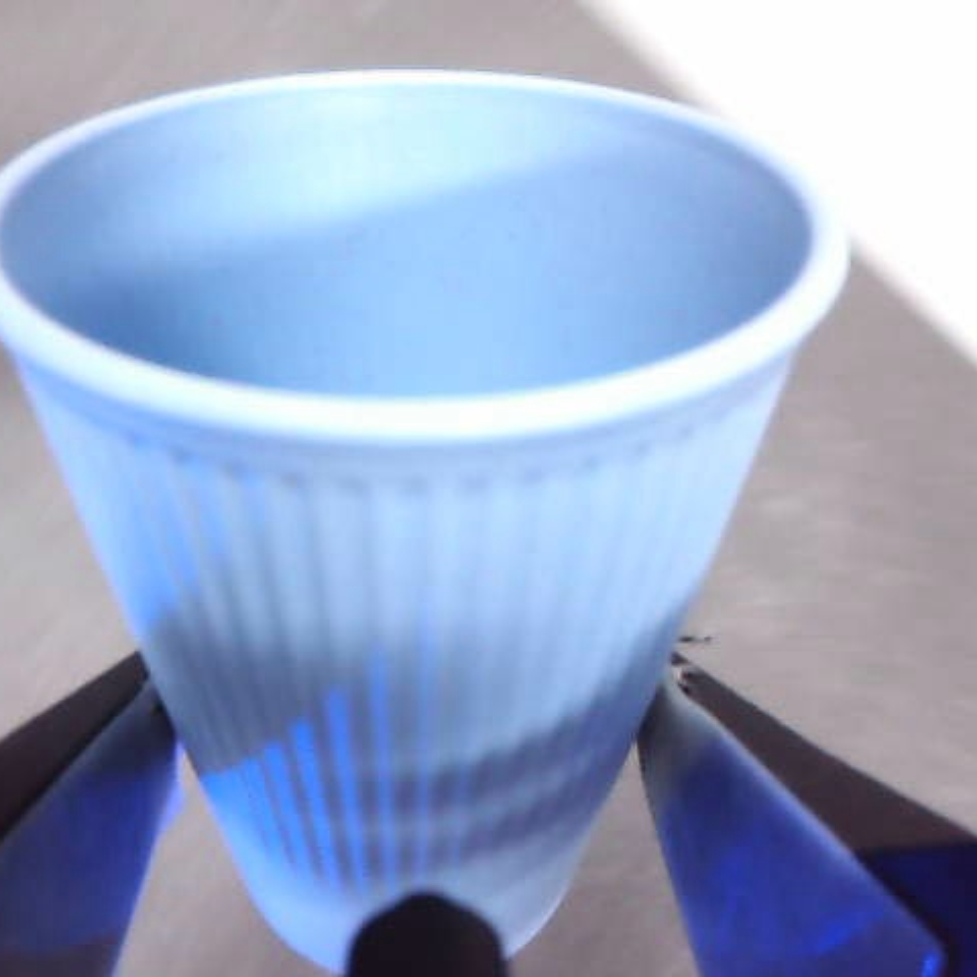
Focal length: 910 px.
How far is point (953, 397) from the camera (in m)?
0.661
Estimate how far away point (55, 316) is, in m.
0.085
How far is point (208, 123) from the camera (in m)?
0.101
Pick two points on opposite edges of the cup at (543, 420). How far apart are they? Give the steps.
True span ≈ 6.6 cm
Edge pixels: (127, 617), (839, 281)
Span in the image = sqrt((839 - 127)^2 + (617 - 281)^2) = 787 px
